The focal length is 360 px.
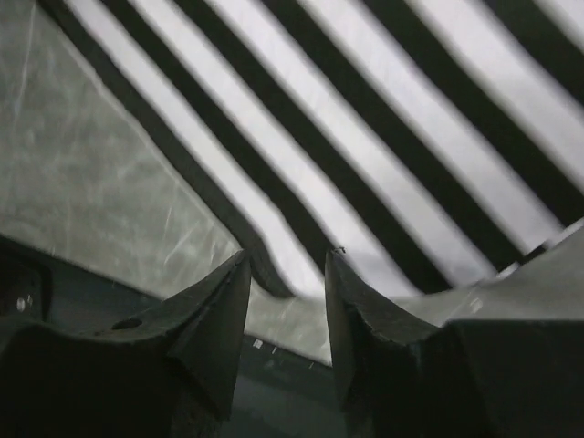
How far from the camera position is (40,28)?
26.7 centimetres

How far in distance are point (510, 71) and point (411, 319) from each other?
151 mm

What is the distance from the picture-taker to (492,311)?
0.200 m

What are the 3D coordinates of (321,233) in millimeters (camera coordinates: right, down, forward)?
(14, 10, 225)

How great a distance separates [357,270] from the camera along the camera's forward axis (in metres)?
0.222

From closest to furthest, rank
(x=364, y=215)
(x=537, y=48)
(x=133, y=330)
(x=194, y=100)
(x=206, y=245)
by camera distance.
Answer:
(x=133, y=330)
(x=537, y=48)
(x=364, y=215)
(x=194, y=100)
(x=206, y=245)

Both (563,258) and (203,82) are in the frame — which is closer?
(563,258)

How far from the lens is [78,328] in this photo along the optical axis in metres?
0.327

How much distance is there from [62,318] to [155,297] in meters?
0.120

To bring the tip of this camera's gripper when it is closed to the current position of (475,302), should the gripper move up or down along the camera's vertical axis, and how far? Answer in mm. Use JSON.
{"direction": "down", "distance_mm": 30}

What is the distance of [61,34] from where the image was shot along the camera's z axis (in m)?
0.261

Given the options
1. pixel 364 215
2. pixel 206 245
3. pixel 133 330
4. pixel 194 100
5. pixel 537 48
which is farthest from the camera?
pixel 206 245

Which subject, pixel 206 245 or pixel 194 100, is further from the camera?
pixel 206 245

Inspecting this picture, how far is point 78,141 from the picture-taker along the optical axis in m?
0.279

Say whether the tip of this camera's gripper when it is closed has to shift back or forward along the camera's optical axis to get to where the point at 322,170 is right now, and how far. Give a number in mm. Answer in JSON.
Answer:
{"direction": "forward", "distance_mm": 66}

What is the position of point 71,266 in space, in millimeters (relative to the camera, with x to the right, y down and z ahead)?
(-202, 44, 315)

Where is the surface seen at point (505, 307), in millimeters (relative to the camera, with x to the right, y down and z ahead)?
(114, 50, 197)

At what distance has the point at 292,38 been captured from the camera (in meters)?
0.204

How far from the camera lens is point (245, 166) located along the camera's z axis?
0.764ft

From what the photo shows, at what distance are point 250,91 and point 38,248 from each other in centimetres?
25.8

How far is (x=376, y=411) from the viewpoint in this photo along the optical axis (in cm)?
6.1

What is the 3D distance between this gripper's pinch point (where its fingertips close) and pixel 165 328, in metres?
0.080

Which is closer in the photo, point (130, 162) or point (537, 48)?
point (537, 48)

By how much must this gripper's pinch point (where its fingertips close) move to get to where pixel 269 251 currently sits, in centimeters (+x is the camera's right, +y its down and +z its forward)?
(-1.4, 0.4, 9.2)

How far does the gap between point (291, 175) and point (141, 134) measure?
4.65 inches

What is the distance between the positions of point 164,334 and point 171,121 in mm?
207

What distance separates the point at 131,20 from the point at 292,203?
164 mm
